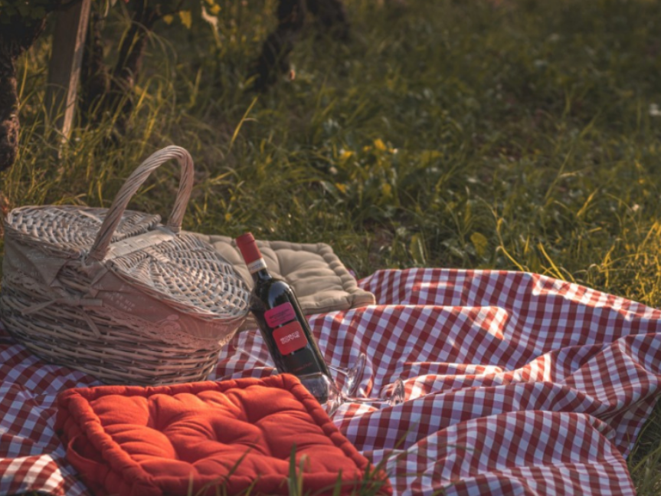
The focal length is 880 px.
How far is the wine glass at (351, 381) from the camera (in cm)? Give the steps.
Opposite edges: (323, 408), (400, 378)
Real size ≈ 25.4 cm
Apparent size = √((400 − 323)² + (408 − 378)²) = 83 px
Distance = focal length × real size / apparent size = 880 × 25.4 / 83 = 269.3 cm
